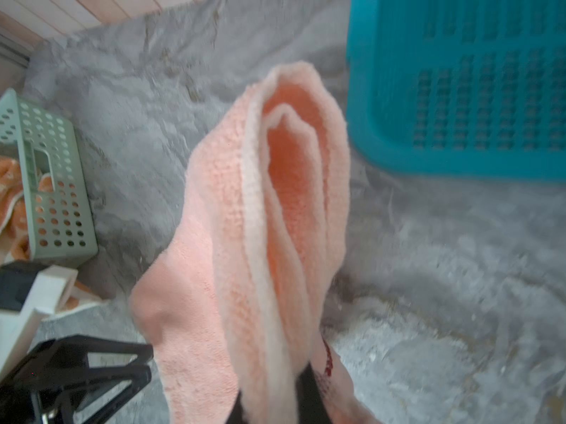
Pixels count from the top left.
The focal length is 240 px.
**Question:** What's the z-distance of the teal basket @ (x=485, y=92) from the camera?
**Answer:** 20.2 cm

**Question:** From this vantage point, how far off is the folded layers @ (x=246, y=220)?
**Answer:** 7.3 cm

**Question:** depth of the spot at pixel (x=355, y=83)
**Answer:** 13.7 cm

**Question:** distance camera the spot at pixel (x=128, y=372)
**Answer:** 20.5 cm

